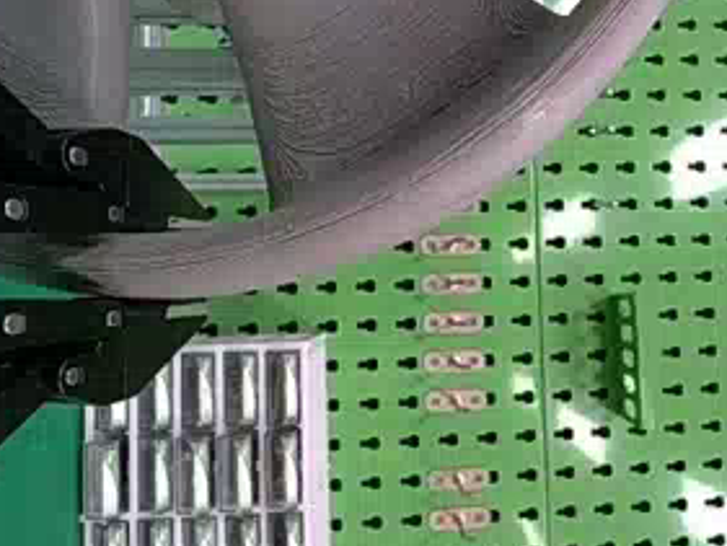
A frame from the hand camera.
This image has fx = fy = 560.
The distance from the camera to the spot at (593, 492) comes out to 0.68 metres.
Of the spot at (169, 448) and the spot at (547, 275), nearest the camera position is the spot at (169, 448).
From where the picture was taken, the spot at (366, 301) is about 0.72 metres away.
